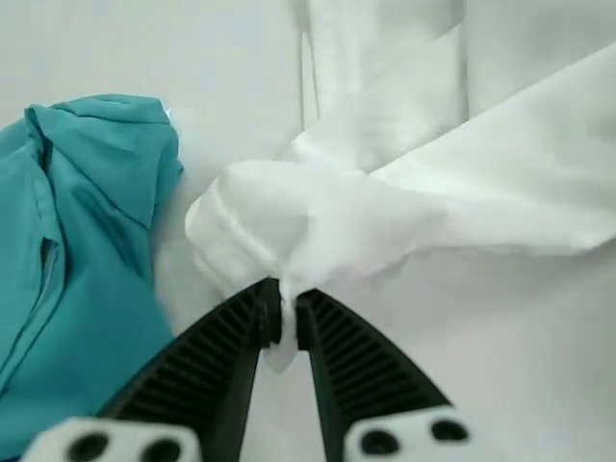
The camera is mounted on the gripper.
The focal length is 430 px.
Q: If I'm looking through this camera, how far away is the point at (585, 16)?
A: 6.6in
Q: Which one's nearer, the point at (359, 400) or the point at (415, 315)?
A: the point at (359, 400)
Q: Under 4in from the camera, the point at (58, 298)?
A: no
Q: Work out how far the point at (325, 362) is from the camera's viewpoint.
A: 3.9in
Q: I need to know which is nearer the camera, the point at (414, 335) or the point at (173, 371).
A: the point at (173, 371)
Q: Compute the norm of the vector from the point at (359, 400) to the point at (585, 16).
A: 6.8in
